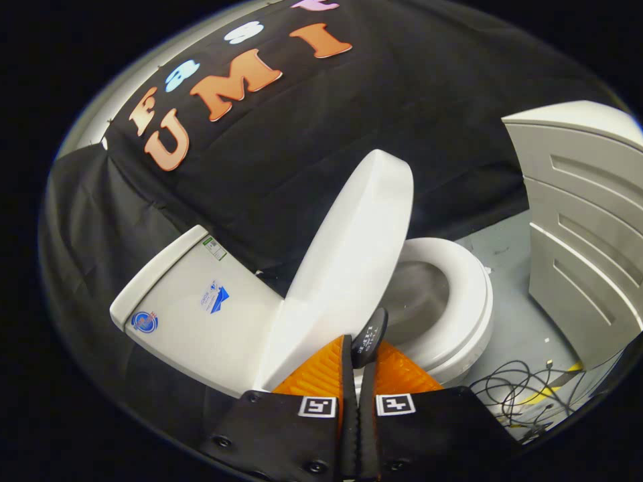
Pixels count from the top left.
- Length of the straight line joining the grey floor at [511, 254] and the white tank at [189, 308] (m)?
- roughly 1.034 meters
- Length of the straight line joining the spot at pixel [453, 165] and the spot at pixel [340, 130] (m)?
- roughly 0.515 meters
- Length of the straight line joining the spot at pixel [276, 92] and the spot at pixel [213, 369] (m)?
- roughly 1.079 meters
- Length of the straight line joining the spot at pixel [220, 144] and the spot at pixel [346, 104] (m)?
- roughly 0.612 meters
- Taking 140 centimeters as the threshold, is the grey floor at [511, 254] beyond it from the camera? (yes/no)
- no
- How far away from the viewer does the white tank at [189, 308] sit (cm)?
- 38.5 centimeters or so.
